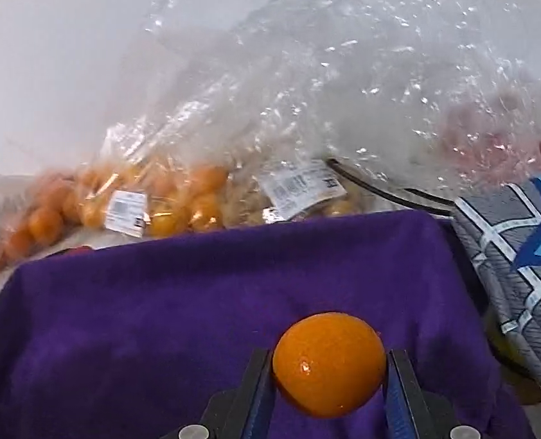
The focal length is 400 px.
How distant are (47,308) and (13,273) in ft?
0.156

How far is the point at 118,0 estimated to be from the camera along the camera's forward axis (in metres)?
0.333

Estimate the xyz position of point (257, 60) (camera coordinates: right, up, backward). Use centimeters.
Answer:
(-1.5, 14.2, -33.6)

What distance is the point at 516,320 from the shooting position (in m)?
0.165

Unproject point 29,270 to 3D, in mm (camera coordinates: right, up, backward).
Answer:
(-203, -36, -284)

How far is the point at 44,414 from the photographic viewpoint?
20.3 centimetres

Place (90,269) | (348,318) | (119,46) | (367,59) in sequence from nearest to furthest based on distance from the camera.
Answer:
(348,318) → (90,269) → (367,59) → (119,46)

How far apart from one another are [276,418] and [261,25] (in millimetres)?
311

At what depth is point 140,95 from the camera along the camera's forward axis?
1.262 feet

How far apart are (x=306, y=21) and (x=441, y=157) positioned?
0.166 m

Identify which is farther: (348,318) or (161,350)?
(161,350)

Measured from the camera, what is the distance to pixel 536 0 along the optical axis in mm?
269

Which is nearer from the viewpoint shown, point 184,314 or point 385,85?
point 184,314

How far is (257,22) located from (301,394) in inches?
12.70

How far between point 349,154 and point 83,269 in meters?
0.220

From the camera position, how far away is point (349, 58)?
311mm

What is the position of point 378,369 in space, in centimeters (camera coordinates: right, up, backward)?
(2.9, -4.2, -10.1)

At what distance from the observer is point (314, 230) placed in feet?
0.806

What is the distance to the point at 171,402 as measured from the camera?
19.6 cm

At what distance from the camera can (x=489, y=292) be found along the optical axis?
188mm

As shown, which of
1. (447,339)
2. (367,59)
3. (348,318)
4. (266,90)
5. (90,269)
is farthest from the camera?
(266,90)

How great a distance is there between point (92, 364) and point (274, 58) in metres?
0.281

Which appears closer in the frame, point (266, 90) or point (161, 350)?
point (161, 350)
